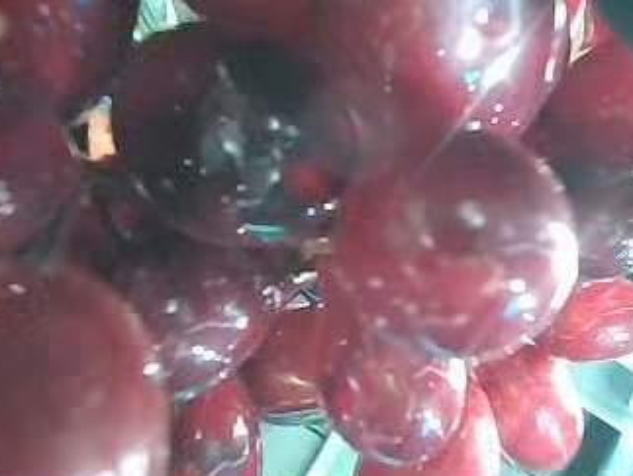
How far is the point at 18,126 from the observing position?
0.210ft

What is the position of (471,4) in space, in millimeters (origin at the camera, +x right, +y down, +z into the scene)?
(15, -23, 59)

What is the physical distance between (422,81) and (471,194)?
1.3cm

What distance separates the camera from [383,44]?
0.061m

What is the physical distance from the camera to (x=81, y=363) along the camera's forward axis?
6.4cm

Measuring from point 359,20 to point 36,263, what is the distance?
0.139 ft

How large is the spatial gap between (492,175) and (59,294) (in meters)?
0.047

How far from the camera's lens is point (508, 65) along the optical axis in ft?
0.207

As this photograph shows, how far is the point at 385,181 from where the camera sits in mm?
67

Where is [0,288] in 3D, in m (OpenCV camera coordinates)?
(-0.031, 0.005, 0.064)

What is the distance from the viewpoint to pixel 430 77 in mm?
62

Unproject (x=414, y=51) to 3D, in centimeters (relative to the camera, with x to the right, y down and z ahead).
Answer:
(1.0, -1.9, 6.0)

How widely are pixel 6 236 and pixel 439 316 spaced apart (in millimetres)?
45

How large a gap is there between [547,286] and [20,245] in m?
0.055

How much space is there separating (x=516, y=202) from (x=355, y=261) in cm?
1.9

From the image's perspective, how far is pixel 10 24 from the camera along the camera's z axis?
2.59 inches

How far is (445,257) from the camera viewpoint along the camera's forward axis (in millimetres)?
61

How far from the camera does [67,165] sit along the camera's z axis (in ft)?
0.231
